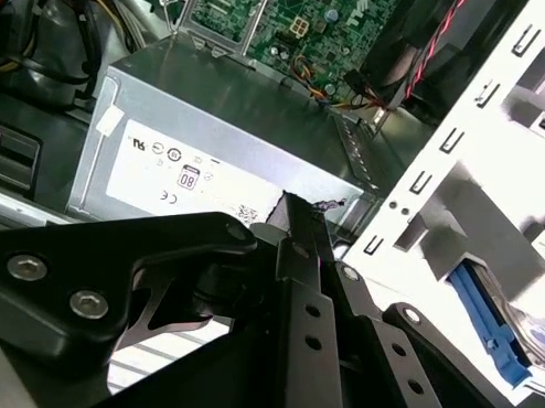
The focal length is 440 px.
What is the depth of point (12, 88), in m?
0.333
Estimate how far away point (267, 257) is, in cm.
11.8
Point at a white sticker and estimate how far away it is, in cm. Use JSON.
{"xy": [113, 115], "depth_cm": 19.9}
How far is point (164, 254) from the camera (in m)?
0.095
